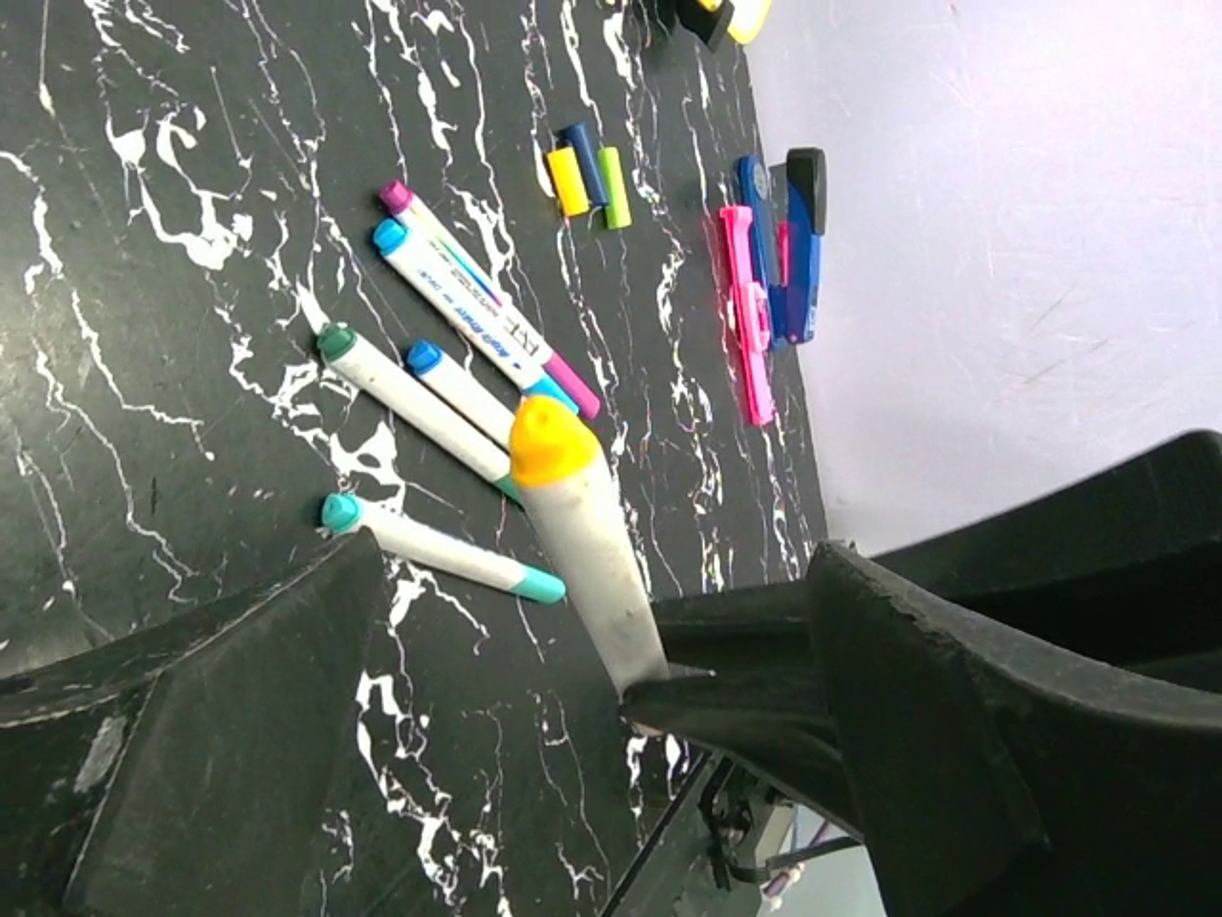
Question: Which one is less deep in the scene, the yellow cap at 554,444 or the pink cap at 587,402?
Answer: The yellow cap

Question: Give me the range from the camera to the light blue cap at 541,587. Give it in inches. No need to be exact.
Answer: Approx. 12 in

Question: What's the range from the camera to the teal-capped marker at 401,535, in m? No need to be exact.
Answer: Approx. 0.25 m

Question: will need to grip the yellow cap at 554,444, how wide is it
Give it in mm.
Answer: Approx. 12 mm

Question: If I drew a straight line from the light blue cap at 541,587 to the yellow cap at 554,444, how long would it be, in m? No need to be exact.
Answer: Approx. 0.22 m

